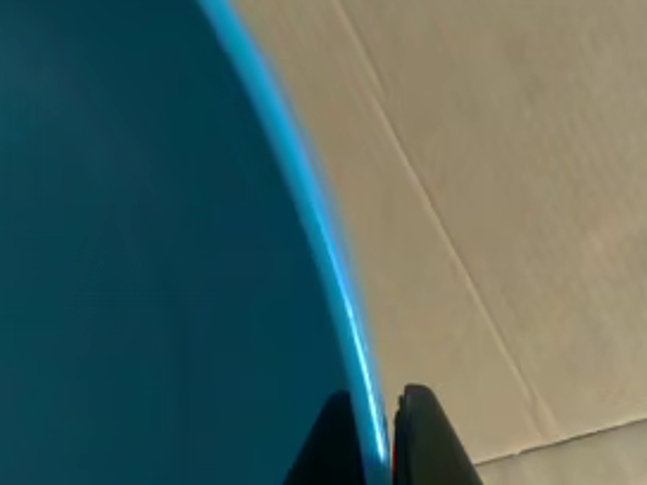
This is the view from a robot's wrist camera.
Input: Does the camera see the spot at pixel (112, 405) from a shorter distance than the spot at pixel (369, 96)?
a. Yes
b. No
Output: a
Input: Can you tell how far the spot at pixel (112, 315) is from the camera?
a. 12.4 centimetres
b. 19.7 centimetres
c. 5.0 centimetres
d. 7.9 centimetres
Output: a
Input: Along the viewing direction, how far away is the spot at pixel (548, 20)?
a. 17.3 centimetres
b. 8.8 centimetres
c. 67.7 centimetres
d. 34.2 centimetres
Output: d
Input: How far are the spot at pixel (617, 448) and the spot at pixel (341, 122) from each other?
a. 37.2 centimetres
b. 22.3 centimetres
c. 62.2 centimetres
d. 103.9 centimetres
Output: b
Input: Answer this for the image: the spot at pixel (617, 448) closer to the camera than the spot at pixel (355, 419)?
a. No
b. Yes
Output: a
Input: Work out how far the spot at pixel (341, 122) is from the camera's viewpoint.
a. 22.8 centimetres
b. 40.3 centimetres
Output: b
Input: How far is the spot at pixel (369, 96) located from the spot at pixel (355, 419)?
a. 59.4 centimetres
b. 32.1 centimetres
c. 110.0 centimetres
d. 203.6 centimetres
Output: b
